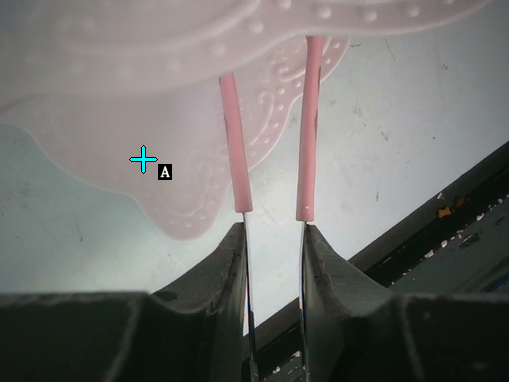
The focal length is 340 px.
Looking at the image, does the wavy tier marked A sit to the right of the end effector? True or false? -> false
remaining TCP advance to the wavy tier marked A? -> 4.6 centimeters
